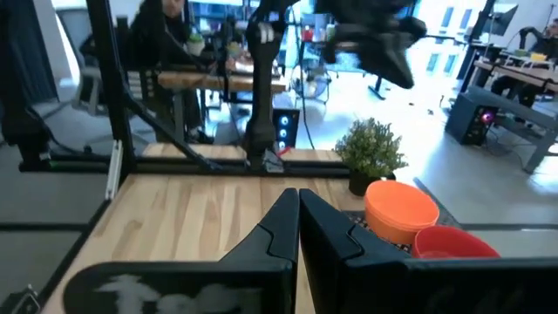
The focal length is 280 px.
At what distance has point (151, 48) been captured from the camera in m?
1.767

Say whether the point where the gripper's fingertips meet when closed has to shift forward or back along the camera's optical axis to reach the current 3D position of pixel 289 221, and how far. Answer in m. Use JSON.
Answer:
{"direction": "back", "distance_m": 0.033}

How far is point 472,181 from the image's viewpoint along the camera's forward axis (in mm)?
2608

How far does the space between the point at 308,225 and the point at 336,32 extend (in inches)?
12.82

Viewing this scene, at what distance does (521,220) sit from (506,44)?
108.48 inches

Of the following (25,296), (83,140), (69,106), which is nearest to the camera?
(25,296)

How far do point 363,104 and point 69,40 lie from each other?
12.250 ft

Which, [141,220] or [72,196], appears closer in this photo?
[141,220]

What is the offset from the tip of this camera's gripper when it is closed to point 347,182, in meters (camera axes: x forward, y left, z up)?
(0.761, -0.202, -0.064)

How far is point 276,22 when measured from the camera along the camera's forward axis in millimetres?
650

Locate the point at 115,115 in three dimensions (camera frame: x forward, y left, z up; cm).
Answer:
(71.6, 41.2, 10.2)

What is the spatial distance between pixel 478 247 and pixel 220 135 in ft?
8.076

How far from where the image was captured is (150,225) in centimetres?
64.2

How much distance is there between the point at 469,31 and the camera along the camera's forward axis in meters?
4.266

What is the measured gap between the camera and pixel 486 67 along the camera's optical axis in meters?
3.444

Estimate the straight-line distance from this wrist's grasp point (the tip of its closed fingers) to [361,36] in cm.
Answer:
34.0

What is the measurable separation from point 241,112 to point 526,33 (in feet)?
11.572

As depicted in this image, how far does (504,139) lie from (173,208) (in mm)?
4100

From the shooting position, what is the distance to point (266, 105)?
74.7 cm

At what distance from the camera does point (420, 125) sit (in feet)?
12.576

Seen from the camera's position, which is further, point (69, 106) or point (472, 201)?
point (69, 106)

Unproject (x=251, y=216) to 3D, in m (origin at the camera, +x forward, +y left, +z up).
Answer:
(0.699, 0.065, -0.150)

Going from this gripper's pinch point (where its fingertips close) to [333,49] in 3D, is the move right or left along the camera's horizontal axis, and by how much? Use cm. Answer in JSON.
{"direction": "right", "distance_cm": 6.1}

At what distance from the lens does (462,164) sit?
9.557ft

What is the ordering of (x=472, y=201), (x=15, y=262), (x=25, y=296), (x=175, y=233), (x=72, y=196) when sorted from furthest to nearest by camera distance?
(x=472, y=201) → (x=72, y=196) → (x=15, y=262) → (x=175, y=233) → (x=25, y=296)

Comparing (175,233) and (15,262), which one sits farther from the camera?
(15,262)

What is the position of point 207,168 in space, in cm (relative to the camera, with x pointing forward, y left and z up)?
(82.2, 20.2, -3.8)
